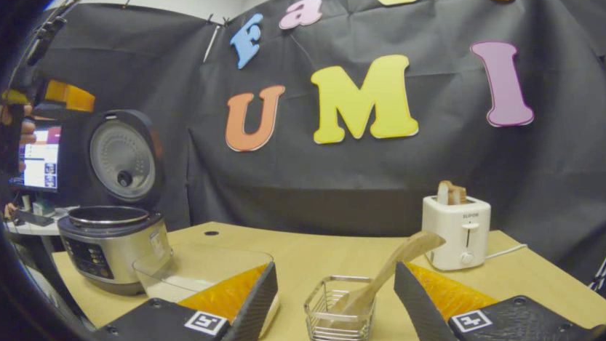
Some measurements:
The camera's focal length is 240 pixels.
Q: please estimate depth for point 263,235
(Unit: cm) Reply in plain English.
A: About 84.5 cm.
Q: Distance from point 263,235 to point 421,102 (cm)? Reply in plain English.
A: Best guess: 73.6 cm.
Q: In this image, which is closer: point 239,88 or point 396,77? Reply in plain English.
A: Point 396,77, I think.
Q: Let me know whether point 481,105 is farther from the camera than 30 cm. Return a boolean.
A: true
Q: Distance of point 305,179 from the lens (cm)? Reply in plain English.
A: It's roughly 83.3 cm from the lens.
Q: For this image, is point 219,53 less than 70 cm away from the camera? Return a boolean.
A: false
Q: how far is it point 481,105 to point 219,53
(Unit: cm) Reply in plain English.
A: Roughly 133.8 cm.
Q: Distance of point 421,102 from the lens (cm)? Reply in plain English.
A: 61.4 cm or so.
